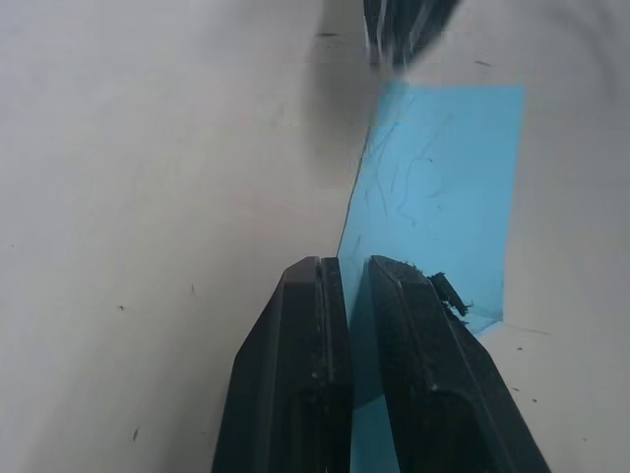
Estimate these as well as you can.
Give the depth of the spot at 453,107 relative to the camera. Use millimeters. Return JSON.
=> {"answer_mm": 129}
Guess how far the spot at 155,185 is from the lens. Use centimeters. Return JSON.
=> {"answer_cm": 13}
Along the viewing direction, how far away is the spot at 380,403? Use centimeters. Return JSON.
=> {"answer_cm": 8}
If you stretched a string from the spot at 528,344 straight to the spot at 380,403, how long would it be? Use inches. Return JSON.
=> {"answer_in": 2}
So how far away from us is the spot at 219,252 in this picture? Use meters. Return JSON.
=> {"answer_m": 0.11}
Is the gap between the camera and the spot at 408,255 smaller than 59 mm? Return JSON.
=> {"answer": false}
